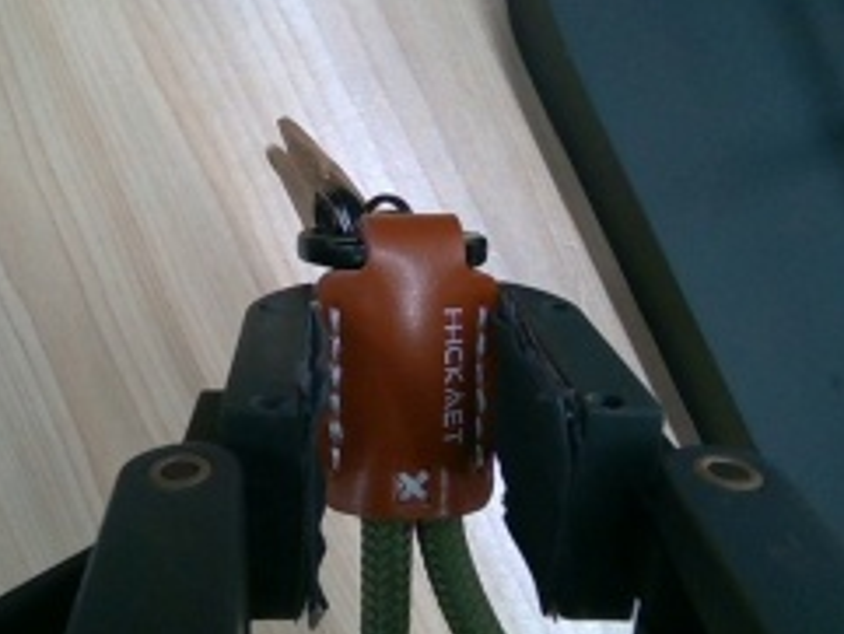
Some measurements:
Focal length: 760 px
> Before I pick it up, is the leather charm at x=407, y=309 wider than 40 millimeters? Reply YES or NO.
NO
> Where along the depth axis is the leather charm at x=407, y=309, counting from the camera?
The camera sees the leather charm at x=407, y=309 at a depth of 3.3 inches.
